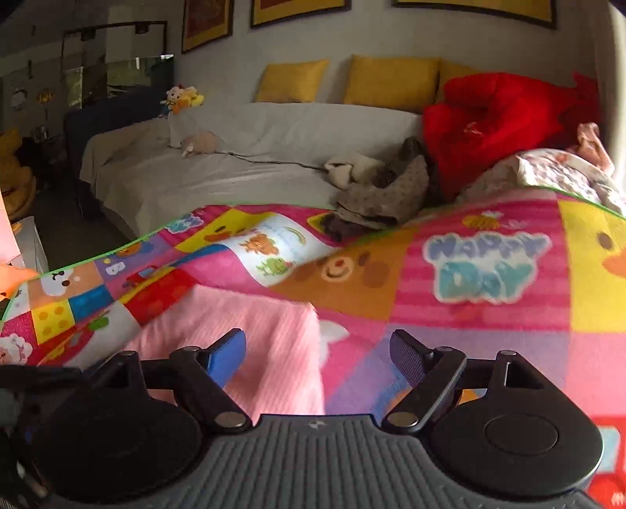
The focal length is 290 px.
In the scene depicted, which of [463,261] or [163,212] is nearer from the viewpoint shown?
[463,261]

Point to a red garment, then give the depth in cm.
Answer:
[501, 121], 55.2 cm

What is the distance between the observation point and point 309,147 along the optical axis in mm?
1111

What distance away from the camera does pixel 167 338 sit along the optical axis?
19.7 centimetres

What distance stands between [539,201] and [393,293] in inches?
8.92

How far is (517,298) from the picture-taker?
222 millimetres

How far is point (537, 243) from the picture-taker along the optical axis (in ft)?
0.77

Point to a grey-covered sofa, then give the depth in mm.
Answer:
(219,165), 1216 mm

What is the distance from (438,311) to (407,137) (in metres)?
0.79

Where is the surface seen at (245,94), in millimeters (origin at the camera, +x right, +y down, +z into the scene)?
(-434, -1028, 1507)

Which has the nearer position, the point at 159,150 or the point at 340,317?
the point at 340,317

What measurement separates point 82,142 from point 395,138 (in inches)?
82.60

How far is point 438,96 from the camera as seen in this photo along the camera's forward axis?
0.88 meters

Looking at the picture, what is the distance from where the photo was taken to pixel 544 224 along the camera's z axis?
247 mm

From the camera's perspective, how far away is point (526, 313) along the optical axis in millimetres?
207

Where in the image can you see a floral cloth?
[563,172]

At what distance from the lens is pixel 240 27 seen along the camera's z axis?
4.349 ft

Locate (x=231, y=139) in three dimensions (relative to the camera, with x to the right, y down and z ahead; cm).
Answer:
(-44.8, -65.8, 139.0)

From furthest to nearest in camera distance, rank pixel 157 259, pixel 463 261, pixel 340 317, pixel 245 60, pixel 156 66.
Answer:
pixel 156 66 > pixel 245 60 > pixel 157 259 > pixel 340 317 > pixel 463 261

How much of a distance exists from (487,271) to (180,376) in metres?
0.28
